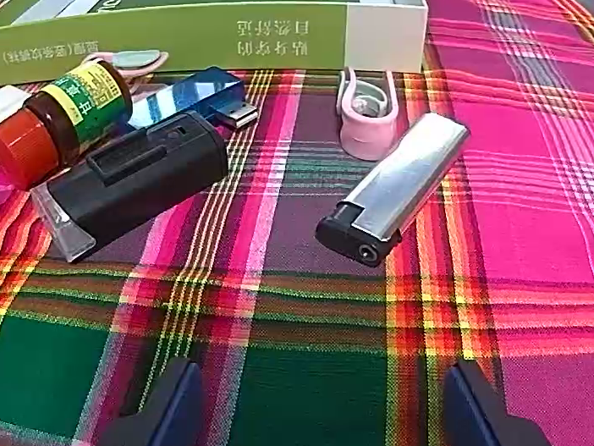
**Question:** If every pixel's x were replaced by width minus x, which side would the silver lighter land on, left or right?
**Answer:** left

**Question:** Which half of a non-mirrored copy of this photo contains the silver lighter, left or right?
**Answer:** right

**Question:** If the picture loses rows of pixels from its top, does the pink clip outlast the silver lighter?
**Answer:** no

